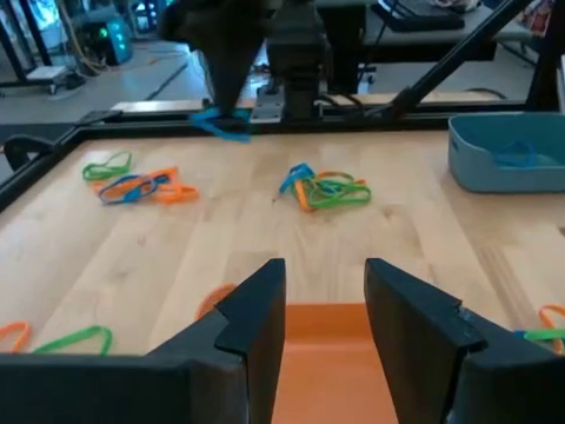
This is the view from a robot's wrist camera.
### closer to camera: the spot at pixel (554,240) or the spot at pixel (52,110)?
spot at pixel (554,240)

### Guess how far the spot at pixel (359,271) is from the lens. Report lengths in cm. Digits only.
34.7

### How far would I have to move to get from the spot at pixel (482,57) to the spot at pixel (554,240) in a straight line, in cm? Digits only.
63.0

